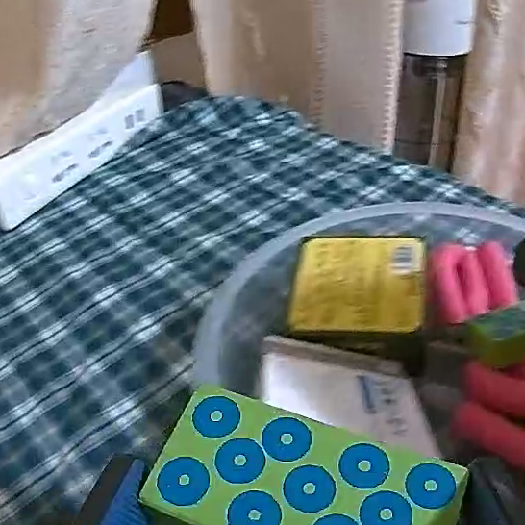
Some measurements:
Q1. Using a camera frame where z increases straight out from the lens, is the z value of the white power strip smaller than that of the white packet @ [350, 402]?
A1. no

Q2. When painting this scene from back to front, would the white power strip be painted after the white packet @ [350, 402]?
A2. no

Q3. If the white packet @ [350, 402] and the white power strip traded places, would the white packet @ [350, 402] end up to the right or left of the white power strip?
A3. left

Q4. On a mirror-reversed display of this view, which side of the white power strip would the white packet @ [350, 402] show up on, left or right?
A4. left

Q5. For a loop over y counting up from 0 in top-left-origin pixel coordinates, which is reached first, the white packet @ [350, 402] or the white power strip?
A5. the white power strip

